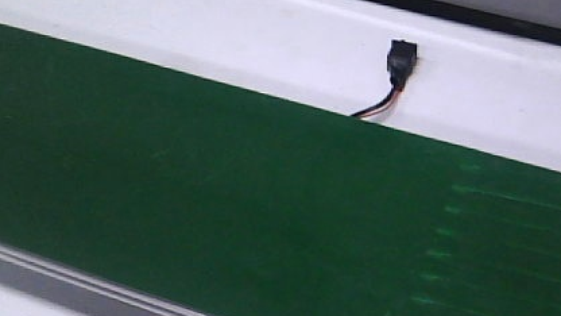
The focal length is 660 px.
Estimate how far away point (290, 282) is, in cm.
34.3
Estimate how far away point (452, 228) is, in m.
0.36
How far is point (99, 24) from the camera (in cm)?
55.2
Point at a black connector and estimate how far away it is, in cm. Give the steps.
Location: (402, 53)
Edge pixels: (394, 88), (405, 42)
Span in the image = √((405 - 394)² + (88 - 42)²) = 47 px
Actual span ≈ 3.7 cm
Depth = focal length × actual span / span in the image = 660 × 3.7 / 47 = 52.0 cm
